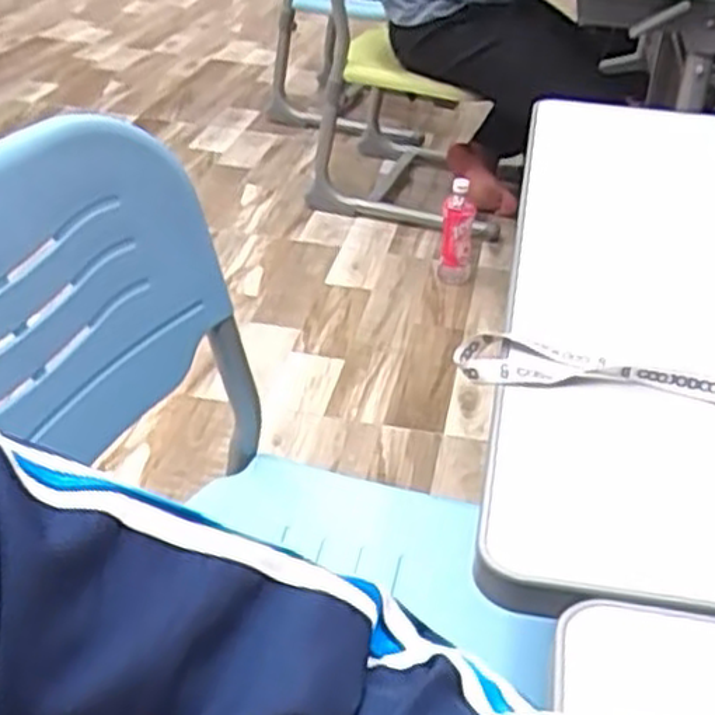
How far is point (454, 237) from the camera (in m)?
1.838
